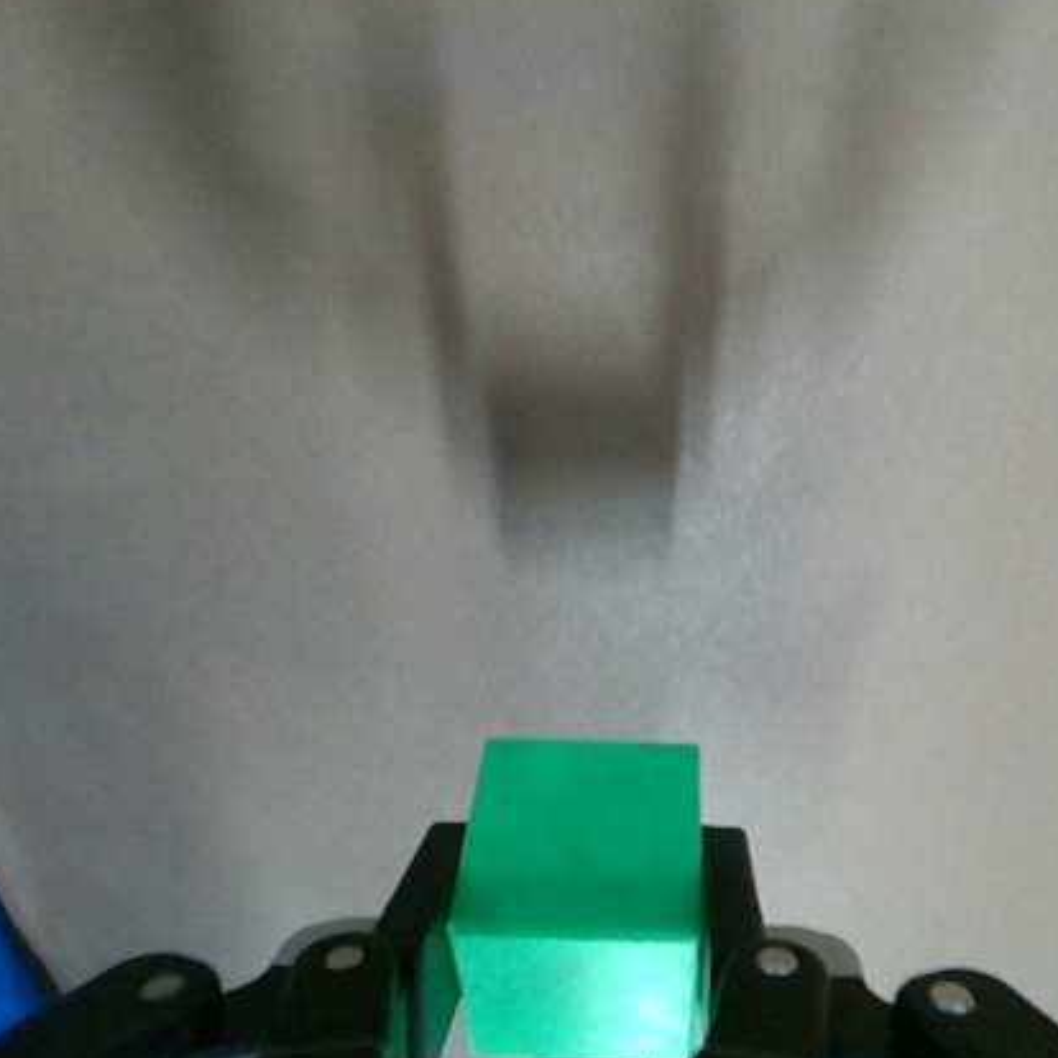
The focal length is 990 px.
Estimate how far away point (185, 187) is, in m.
0.16
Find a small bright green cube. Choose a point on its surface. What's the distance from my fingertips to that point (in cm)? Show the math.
Where the fingertips would meet: at (582, 924), depth ≈ 16.4 cm
Small bright green cube: at (578, 877), depth ≈ 13.4 cm
Forward = object depth − fingertip depth = 13.4 − 16.4 = -3.0 cm
Right of the fingertips ≈ 0.1 cm
Down from the fingertips ≈ -1.8 cm
Total distance = √(forward² + right² + down²) = √((-3.0)² + 0.1² + (-1.8)²) = 3.5 cm
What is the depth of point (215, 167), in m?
0.15
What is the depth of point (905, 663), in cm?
22.0
